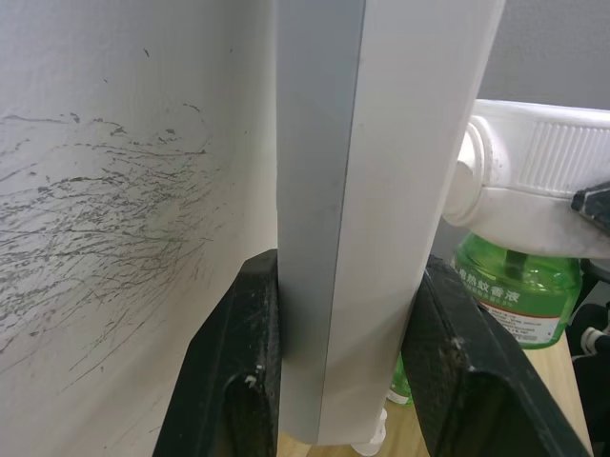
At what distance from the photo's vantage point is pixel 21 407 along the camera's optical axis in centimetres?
8.4

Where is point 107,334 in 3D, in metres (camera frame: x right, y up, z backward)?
(-0.053, -0.029, -0.103)

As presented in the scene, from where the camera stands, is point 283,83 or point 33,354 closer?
point 283,83

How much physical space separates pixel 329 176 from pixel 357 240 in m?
0.012

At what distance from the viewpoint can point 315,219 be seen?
0.214 ft

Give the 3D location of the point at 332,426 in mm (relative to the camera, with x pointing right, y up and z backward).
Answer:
(8, -50, -96)

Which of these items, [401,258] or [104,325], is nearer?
[401,258]

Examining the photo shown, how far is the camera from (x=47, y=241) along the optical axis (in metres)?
0.078

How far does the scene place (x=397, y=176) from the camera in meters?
0.062

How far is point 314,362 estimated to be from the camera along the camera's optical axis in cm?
8.2

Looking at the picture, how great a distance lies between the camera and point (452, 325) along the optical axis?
62 millimetres

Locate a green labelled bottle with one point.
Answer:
(519, 287)

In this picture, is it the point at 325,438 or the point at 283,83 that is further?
the point at 325,438

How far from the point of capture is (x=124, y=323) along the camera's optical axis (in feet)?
0.353

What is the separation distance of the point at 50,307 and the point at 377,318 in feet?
0.235

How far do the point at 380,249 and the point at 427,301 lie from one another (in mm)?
13

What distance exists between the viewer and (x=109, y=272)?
9.7cm

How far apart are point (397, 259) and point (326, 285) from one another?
1.4 cm
